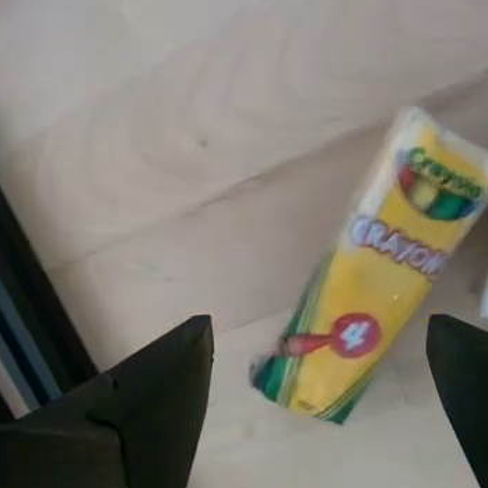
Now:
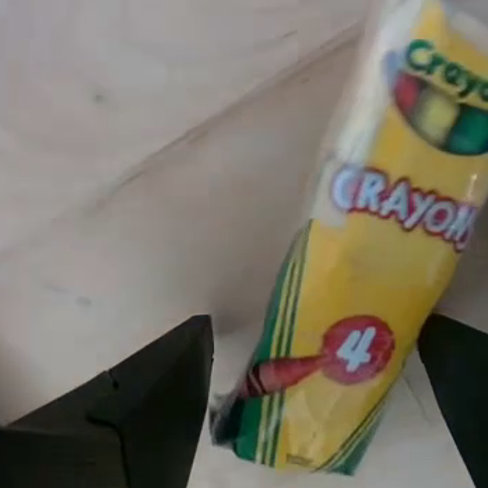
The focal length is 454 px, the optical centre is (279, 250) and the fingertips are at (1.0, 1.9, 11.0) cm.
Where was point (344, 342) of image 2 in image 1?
[346, 329]
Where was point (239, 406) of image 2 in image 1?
[271, 362]
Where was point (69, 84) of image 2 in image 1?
[183, 132]
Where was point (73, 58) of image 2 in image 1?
[189, 115]
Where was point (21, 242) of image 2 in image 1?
[132, 233]
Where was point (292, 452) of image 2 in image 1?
[302, 399]
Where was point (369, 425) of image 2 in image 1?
[358, 388]
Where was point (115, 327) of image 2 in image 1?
[188, 300]
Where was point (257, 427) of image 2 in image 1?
[281, 378]
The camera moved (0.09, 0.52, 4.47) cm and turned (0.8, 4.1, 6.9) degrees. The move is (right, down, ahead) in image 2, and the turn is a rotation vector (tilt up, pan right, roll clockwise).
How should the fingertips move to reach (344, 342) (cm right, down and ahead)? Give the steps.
Same point in image 1: (346, 329)
Lens distortion: small
With the camera's turn undone = (346, 329) rotated by (-0.8, -4.1, -6.9) degrees = (323, 328)
Parallax in x = 323 − 344 = -21 px
Pixels from centre = 323 − 279 = 44 px
Depth = (focal length × move right − pixels from centre × move ahead) ÷ parallax = (454 × 0.09 − 44 × 4.47) ÷ (-21) = (40.86 − 196.68) ÷ (-21) = -155.82 ÷ (-21) = 7.4 cm
Right of the camera = (x − centre x) × depth ÷ focal length = (344 − 279) × 7.4 ÷ 454 = 1.1 cm
Down from the camera = (y − centre y) × depth ÷ focal length = (342 − 250) × 7.4 ÷ 454 = 1.5 cm
Offset = (right, down, depth) − fingertips = (1.1, 1.5, 7.4) − (1.0, 1.9, 11.0) = (0.1, -0.4, -3.6) cm
Between the fingers? maybe
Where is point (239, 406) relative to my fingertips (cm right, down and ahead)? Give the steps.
Same point in image 1: (271, 362)
Lens distortion: small
With the camera's turn undone = (271, 362) rotated by (-0.8, -4.1, -6.9) degrees = (252, 371)
Parallax in y = 371 − 406 = -35 px
Pixels from centre = 371 − 250 = 121 px
Depth = (focal length × move down − pixels from centre × move ahead) ÷ parallax = (454 × 0.52 − 121 × 4.47) ÷ (-35) = (236.08 − 540.87) ÷ (-35) = -304.79 ÷ (-35) = 8.7 cm
Right of the camera = (x − centre x) × depth ÷ focal length = (239 − 279) × 8.7 ÷ 454 = -0.8 cm
Down from the camera = (y − centre y) × depth ÷ focal length = (406 − 250) × 8.7 ÷ 454 = 3.0 cm
Offset = (right, down, depth) − fingertips = (-0.8, 3.0, 8.7) − (1.0, 1.9, 11.0) = (-1.8, 1.1, -2.3) cm
Between the fingers? yes
